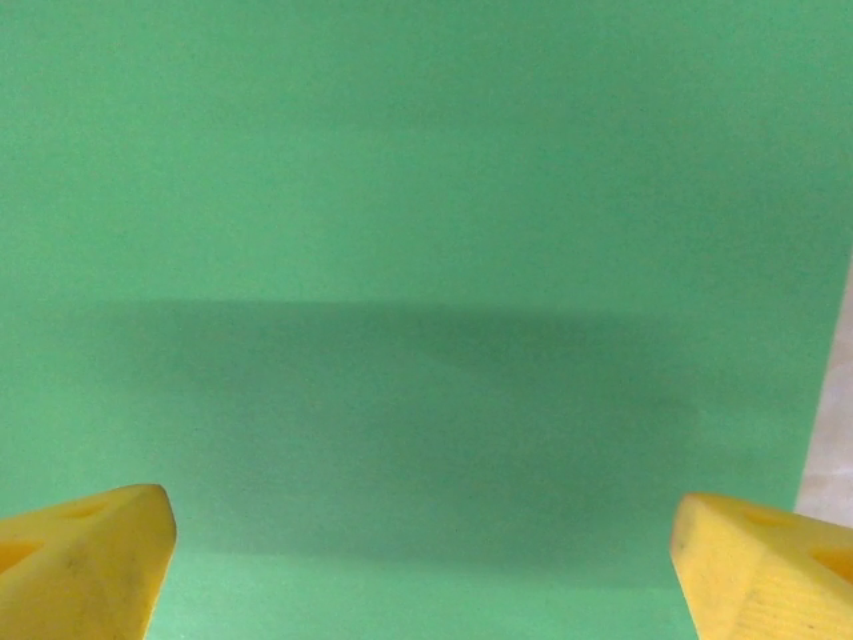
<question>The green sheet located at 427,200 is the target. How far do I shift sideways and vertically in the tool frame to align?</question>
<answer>To line the gripper up with the green sheet located at 427,200 in its own frame, it should move 0.001 m to the right and 0.049 m up.</answer>
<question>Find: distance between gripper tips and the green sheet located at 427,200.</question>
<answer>The fingertips are 0.058 m from the green sheet located at 427,200.</answer>
